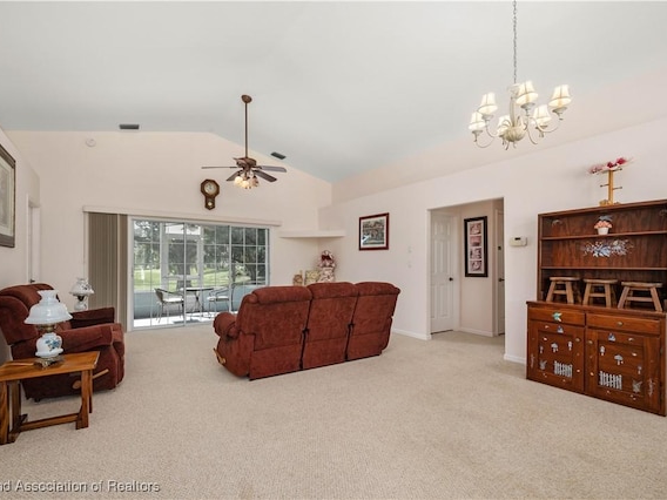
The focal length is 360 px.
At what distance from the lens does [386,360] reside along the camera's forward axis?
438 cm

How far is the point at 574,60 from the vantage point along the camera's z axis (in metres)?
3.45

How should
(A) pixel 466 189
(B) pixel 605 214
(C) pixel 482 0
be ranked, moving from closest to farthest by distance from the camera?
(C) pixel 482 0 < (B) pixel 605 214 < (A) pixel 466 189

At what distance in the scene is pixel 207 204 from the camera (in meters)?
6.82

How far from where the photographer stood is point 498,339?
5655mm

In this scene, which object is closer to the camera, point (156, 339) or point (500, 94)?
point (500, 94)

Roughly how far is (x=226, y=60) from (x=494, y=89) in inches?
120

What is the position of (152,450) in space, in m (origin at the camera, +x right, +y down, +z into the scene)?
(-1.15, 1.27, 2.24)

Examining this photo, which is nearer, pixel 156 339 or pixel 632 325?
pixel 632 325

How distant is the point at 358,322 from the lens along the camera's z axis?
4266mm

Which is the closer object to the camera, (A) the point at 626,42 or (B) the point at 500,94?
(A) the point at 626,42

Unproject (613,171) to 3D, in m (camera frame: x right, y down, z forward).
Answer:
(2.70, -0.75, 3.57)

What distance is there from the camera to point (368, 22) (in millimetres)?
3415

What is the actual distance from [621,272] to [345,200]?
5096mm

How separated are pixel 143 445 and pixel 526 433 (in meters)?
2.59

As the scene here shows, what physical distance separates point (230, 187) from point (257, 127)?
4.86ft

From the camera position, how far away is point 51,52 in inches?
129

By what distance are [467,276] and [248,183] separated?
13.4 feet

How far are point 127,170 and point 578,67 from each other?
6.49 meters

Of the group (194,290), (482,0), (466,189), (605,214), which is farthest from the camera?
(194,290)

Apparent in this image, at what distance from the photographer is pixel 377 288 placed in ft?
13.9

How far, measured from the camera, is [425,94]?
14.4 ft

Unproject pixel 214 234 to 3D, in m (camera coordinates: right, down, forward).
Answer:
(-2.37, -0.31, 7.08)
